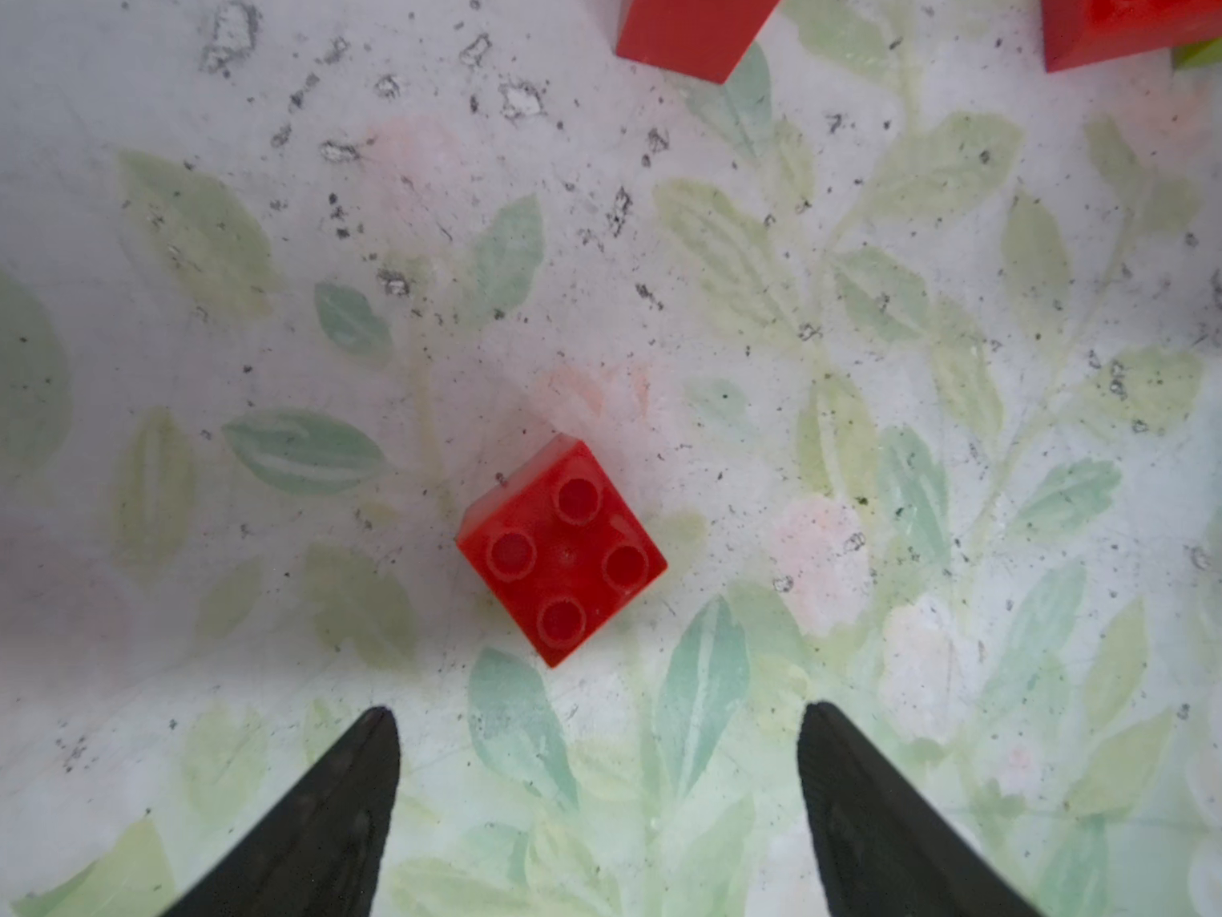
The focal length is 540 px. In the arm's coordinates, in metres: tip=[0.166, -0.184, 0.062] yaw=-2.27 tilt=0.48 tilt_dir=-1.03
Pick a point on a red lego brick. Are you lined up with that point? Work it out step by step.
Red lego brick: at (555, 541)
Spot straight below the gripper: (574, 627)
Gap right in the image ≈ -0.008 m
Gap up in the image ≈ 0.031 m
Image right, in the arm's axes = (cos(yaw), sin(yaw)) = (cos(-2.27), sin(-2.27)) = (-0.644, -0.765)
Image up, in the arm's axes = (-sin(yaw), cos(yaw)) = (0.765, -0.644)
Move = gap right * image right + gap up * image up = -0.008 * (-0.644, -0.765) + 0.031 * (0.765, -0.644) = (0.029, -0.014) m
New position = tip + move = (0.166, -0.184) + (0.029, -0.014) = (0.195, -0.198) m
Distance to move = sqrt(0.029^2 + (-0.014)^2) = 0.032 m
Lined up (within 0.02 m)? 0.032 >= 0.02, so no
